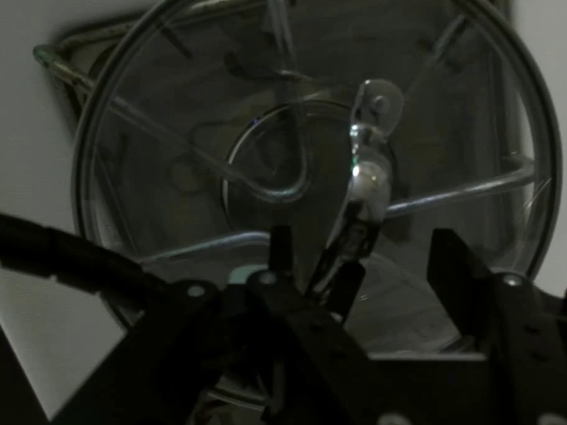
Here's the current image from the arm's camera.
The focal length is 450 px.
(1) Compute the depth of pixel column 330, row 131 in camera coordinates. Give it in cm. Answer in a sentence.
Solution: Looking through the camera, pixel column 330, row 131 is about 23.2 centimetres away.
(2) Compute the depth of pixel column 248, row 107 in camera coordinates. Give it in cm. Answer in a sentence.
Solution: Looking through the camera, pixel column 248, row 107 is about 22.9 centimetres away.
(3) Compute the depth of pixel column 512, row 364 in camera coordinates. Give it in cm. Answer in a sentence.
Solution: Looking through the camera, pixel column 512, row 364 is about 8.5 centimetres away.
(4) Compute the depth of pixel column 476, row 131 in camera coordinates. Give it in cm. Answer in a sentence.
Solution: Looking through the camera, pixel column 476, row 131 is about 23.8 centimetres away.
(5) Compute the depth of pixel column 523, row 90 in camera coordinates. Give it in cm. Answer in a sentence.
Solution: Looking through the camera, pixel column 523, row 90 is about 18.5 centimetres away.
